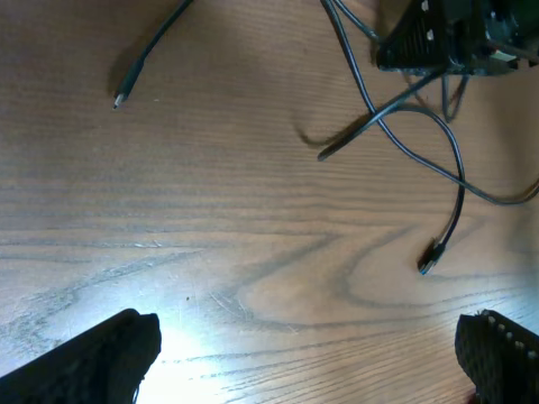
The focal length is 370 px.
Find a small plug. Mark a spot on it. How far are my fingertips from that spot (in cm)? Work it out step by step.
Where the fingertips would meet: pixel (306, 331), depth ≈ 9.5 cm
Small plug: pixel (436, 248), depth ≈ 35.8 cm
Ahead = object depth − fingertip depth = 35.8 − 9.5 = 26.3 cm
Right of the fingertips ≈ 12.5 cm
Down from the fingertips ≈ 1.1 cm
Straight-line distance = √(ahead² + right² + down²) = √(26.3² + 12.5² + 1.1²) = 29.1 cm
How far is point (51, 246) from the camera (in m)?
0.204
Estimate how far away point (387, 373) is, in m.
0.335
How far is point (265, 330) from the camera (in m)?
0.273
